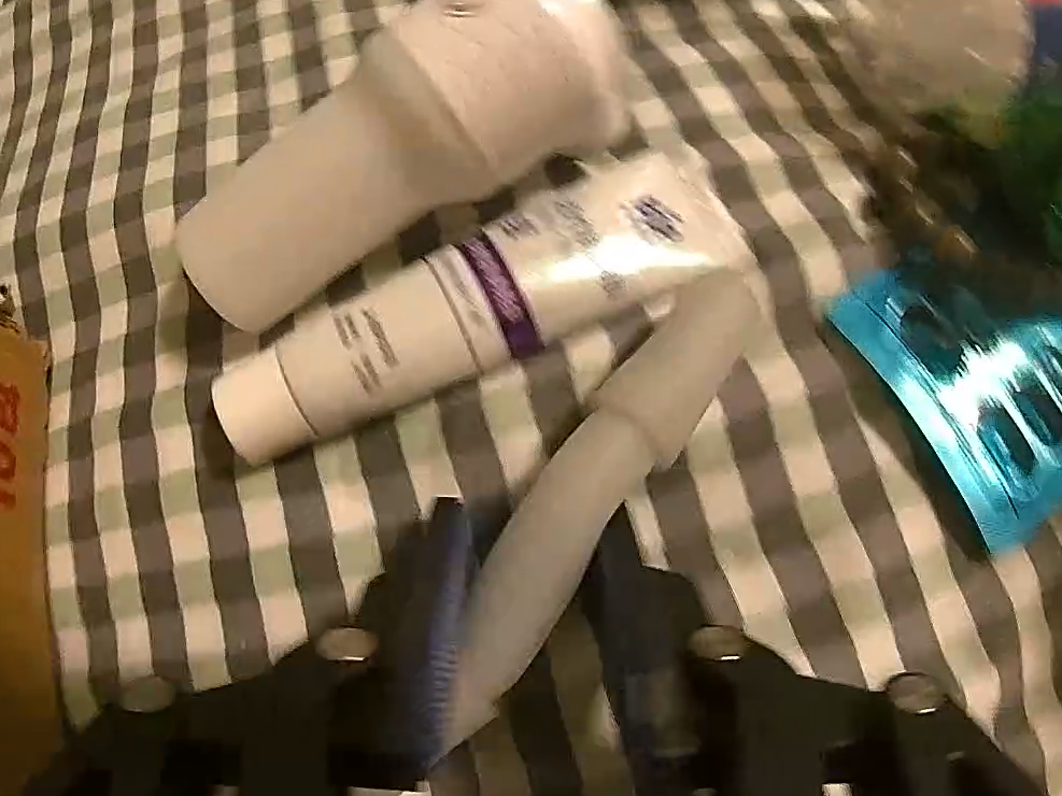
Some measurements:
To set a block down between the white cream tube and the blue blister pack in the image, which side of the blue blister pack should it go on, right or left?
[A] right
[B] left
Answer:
[B] left
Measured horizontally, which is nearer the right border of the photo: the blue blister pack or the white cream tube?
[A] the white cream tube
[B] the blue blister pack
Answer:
[B] the blue blister pack
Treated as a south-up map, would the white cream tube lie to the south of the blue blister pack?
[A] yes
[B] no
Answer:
[A] yes
